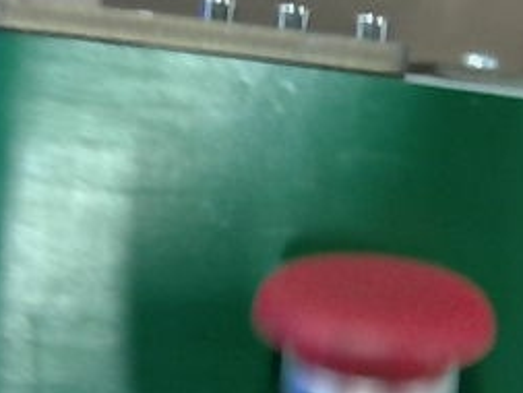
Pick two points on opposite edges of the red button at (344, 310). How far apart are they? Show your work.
Physical size ≈ 3.9 cm
Endpoints: (256, 298), (494, 333)
Apparent size = sqrt((494 - 256)^2 + (333 - 298)^2) = 241 px
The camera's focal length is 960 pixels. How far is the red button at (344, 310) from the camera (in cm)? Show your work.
Distance from the camera = focal length * physical size / apparent size = 960 * 3.9 / 241 = 15.5 cm
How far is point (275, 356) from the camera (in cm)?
18.1
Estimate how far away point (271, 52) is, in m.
0.17
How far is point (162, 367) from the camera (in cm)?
18.1
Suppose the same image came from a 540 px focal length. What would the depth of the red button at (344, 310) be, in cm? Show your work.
Distance from the camera = focal length * physical size / apparent size = 540 * 3.9 / 241 = 8.7 cm
